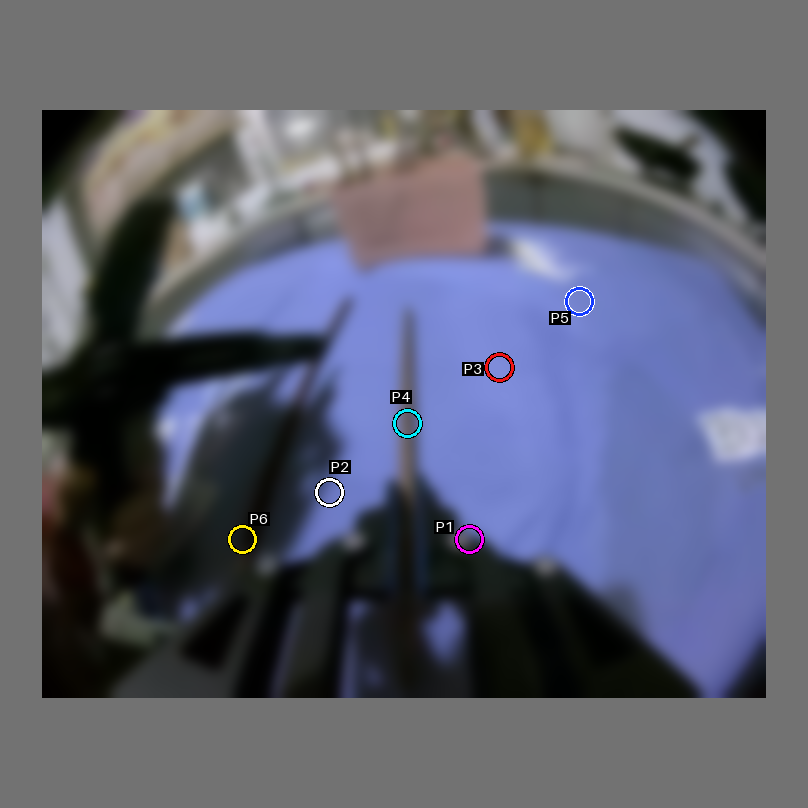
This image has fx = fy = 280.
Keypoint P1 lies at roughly 3.0 inches from the camera.
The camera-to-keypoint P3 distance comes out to 6.2 inches.
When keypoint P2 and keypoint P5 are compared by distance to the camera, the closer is keypoint P2.
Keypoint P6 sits 5.1 inches from the camera.
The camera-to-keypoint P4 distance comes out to 5.8 inches.
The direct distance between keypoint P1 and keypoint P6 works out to 5.1 inches.
